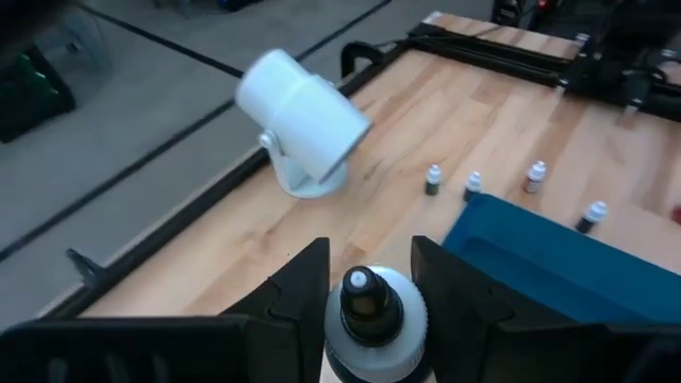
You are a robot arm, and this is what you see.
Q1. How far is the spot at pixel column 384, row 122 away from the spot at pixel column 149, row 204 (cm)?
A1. 158.1

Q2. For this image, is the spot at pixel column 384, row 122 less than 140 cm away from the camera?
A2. Yes

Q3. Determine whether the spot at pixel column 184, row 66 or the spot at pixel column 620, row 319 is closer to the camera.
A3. spot at pixel column 620, row 319

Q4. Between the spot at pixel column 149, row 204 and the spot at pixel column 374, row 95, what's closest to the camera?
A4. spot at pixel column 374, row 95

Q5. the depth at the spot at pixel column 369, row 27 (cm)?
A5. 273.9

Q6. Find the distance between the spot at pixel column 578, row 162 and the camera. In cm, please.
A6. 50.3

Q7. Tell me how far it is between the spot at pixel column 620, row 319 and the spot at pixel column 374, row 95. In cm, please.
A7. 49.3

